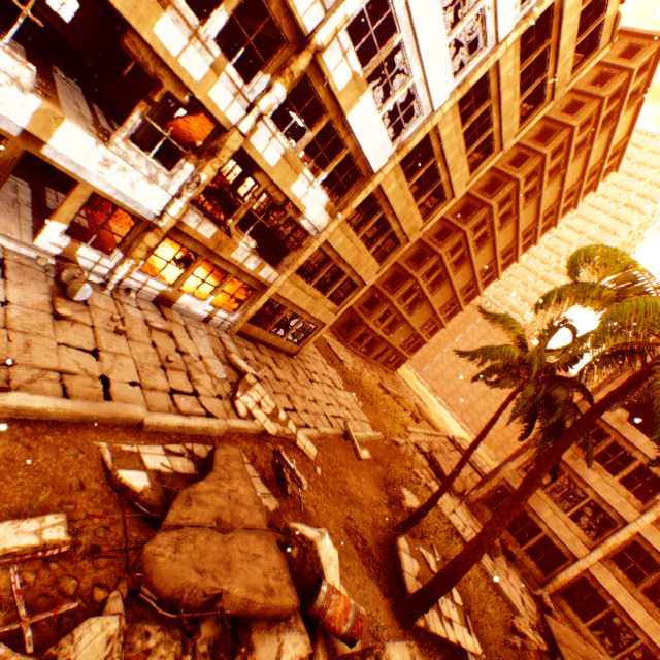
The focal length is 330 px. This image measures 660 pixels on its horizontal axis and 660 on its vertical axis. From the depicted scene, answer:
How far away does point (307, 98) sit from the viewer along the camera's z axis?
12.8 meters

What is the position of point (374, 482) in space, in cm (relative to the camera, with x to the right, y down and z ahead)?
(197, 669, 1452)

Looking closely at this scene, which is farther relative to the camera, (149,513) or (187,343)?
(187,343)

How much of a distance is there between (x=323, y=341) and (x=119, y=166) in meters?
20.1

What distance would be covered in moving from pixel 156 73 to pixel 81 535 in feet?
29.7

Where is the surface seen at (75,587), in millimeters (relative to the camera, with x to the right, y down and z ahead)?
(-3050, 3087, 3959)

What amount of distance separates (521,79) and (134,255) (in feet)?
63.4

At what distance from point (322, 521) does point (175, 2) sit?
12.5 metres

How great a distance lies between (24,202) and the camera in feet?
30.4

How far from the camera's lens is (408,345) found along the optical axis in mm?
41875

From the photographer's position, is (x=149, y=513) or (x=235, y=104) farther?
(x=235, y=104)

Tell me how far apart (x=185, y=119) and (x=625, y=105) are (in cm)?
3922

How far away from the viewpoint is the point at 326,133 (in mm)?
14508

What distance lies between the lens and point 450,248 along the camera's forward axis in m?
31.0

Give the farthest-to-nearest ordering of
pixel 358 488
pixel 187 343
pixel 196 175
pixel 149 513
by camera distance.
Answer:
pixel 358 488 → pixel 187 343 → pixel 196 175 → pixel 149 513

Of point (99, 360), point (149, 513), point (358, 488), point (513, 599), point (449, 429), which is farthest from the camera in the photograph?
point (449, 429)

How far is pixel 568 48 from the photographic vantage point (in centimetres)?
1369

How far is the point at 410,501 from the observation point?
46.4 ft

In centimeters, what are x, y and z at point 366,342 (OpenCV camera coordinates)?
(385, 136, 3472)

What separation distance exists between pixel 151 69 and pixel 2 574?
9220mm

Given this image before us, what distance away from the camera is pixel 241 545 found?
5.10m

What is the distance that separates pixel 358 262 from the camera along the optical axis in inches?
613
